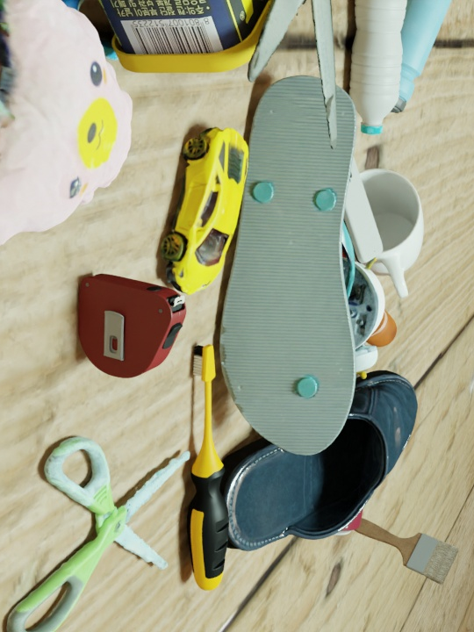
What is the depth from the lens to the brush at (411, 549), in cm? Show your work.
Edge pixels: (355, 519), (451, 567)
Physical size across the line of sight ≈ 12.3 cm
Size in the image = √((451 − 355)² + (567 − 519)²) = 107 px
Focal length ≈ 810 px
Depth = focal length × physical size / size in the image = 810 × 12.3 / 107 = 93.1 cm
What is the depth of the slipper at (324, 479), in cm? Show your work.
Edge pixels: (227, 527), (416, 416)
Physical size across the line of sight ≈ 18.9 cm
Size in the image = √((416 − 227)² + (527 − 416)²) = 219 px
Depth = focal length × physical size / size in the image = 810 × 18.9 / 219 = 69.9 cm
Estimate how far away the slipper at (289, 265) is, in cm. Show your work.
Edge pixels: (286, 78), (291, 454)
Physical size across the line of sight ≈ 27.3 cm
Size in the image = √((291 − 286)² + (454 − 78)²) = 376 px
Depth = focal length × physical size / size in the image = 810 × 27.3 / 376 = 58.8 cm
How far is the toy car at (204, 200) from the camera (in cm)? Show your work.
Edge pixels: (224, 128), (186, 294)
Physical size across the line of sight ≈ 10.7 cm
Size in the image = √((224 − 186)² + (294 − 128)²) = 170 px
Depth = focal length × physical size / size in the image = 810 × 10.7 / 170 = 51.0 cm
